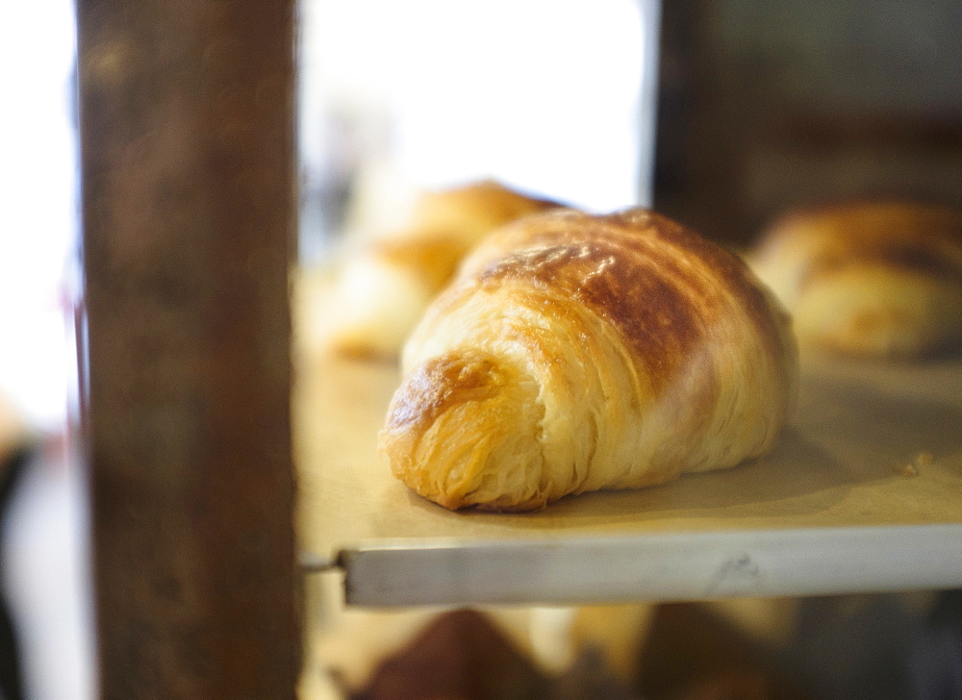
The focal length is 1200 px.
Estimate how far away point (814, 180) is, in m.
0.546
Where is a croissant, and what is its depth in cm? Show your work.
Pixel: (587, 364)
Edges: (388, 413), (786, 318)
Apparent size = √((786 - 388)² + (413 - 318)²) = 409 px
Actual size ≈ 10.6 cm
Distance from the camera = focal length × actual size / apparent size = 1200 × 10.6 / 409 = 31.1 cm
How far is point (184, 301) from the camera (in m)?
0.218
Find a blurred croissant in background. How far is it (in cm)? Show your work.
Pixel: (414, 265)
Edges: (327, 344), (502, 185)
Apparent size = √((502 - 327)² + (344 - 185)²) = 236 px
Actual size ≈ 9.9 cm
Distance from the camera = focal length × actual size / apparent size = 1200 × 9.9 / 236 = 50.3 cm
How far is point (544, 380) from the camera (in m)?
0.298
